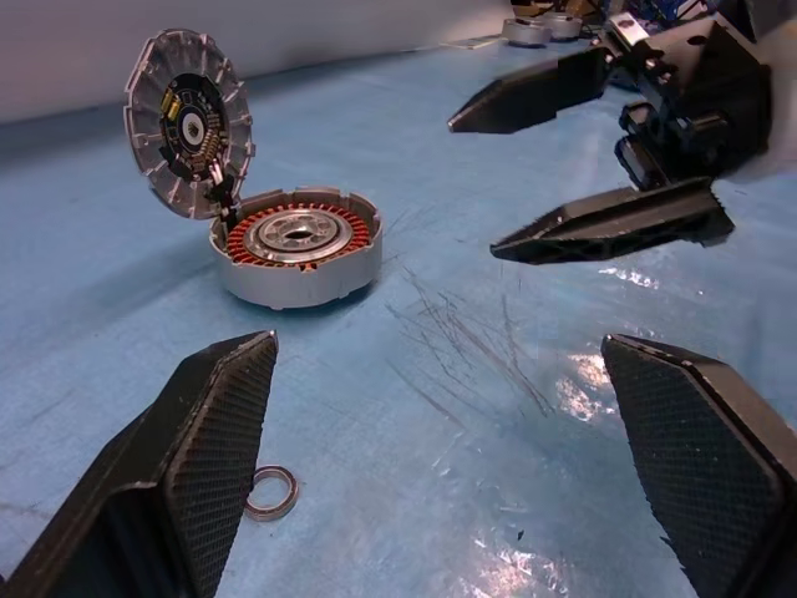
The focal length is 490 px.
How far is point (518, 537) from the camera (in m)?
0.166
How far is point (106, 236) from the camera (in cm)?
32.2
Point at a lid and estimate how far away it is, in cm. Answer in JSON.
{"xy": [187, 111], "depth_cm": 25.4}
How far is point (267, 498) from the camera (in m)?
0.176
